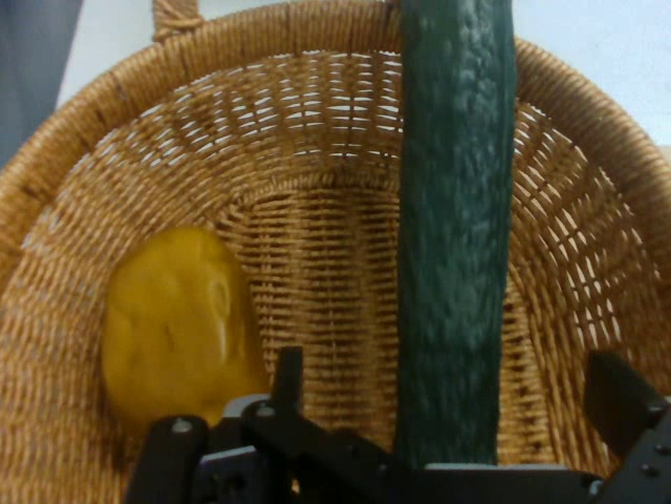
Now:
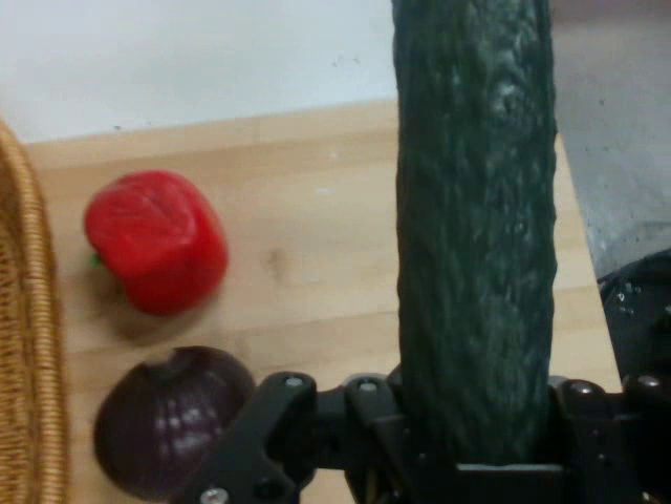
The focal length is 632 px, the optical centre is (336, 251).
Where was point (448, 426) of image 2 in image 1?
moved
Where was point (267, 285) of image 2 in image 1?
out of view
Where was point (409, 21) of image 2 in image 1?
moved
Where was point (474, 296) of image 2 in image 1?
moved
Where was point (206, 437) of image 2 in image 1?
out of view
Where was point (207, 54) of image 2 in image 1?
out of view
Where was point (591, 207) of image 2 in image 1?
out of view
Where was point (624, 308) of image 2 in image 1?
out of view
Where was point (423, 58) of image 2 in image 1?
moved
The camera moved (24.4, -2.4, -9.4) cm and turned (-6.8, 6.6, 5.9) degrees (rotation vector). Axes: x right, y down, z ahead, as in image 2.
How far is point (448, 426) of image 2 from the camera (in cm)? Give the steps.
Match in image 1: it moved, so can't triangulate
Estimated depth ≈ 12.2 cm
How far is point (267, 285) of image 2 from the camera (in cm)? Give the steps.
Match in image 1: out of view, so can't triangulate
Estimated depth ≈ 38.3 cm
